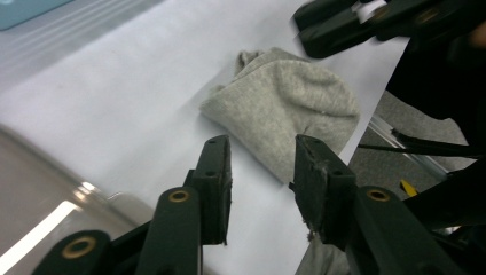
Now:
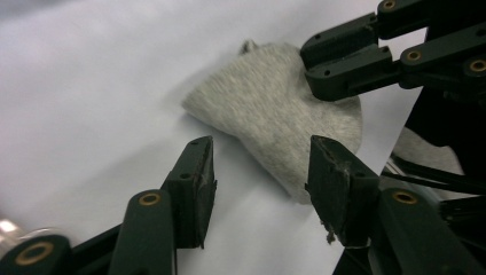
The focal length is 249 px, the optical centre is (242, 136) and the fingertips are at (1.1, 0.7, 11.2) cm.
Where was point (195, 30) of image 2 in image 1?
[200, 44]
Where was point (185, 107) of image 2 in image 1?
[200, 108]
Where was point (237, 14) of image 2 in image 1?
[232, 26]
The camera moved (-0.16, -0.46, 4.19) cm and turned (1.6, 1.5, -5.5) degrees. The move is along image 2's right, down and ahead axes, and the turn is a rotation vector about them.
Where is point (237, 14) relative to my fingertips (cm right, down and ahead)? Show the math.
Same point in image 1: (232, 26)
Lens distortion: small
Without the rotation = (232, 26) rotated by (-1.6, -1.5, 5.5) degrees = (236, 33)
Parallax in y = 33 - 14 = 19 px
Pixels from centre = 33 - 136 = -103 px
Depth = (focal length * move down - pixels from centre * move ahead) / parallax = (249 * (-0.46) - (-103) * 4.19) / 19 = (-114.54 - (-431.57)) / 19 = 317.03 / 19 = 16.7 cm
Right of the camera = (x - centre x) * depth / focal length = (237 - 242) * 16.7 / 249 = -0.3 cm
Down from the camera = (y - centre y) * depth / focal length = (14 - 136) * 16.7 / 249 = -8.2 cm
From the fingertips = (right, down, depth) - fingertips = (-0.3, -8.2, 16.7) - (1.1, 0.7, 11.2) = (-1.4, -8.9, 5.5) cm
Would closing now pinch that exact spot? no
